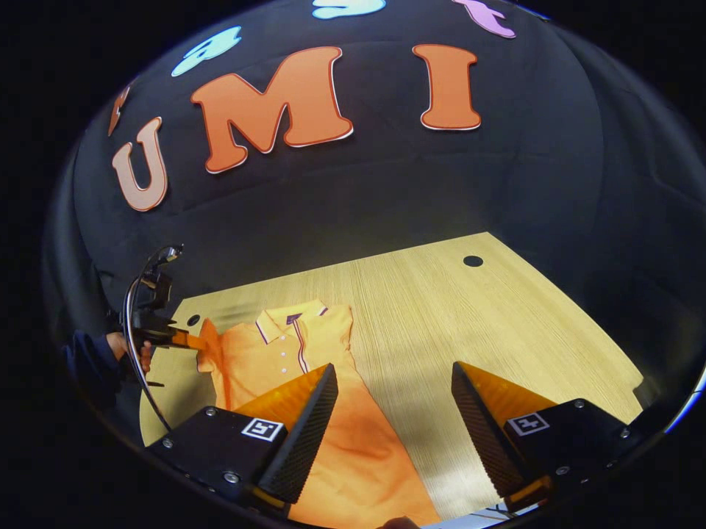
camera depth of the spot at pixel (518, 109) (centimetres):
37.1
distance the spot at pixel (358, 300) to the spot at pixel (285, 221) (centimetres):
28.3
estimated depth of the spot at pixel (485, 324) (centimetres):
36.0
d(the spot at pixel (443, 261), the spot at pixel (556, 396)) (centimetres):
44.8
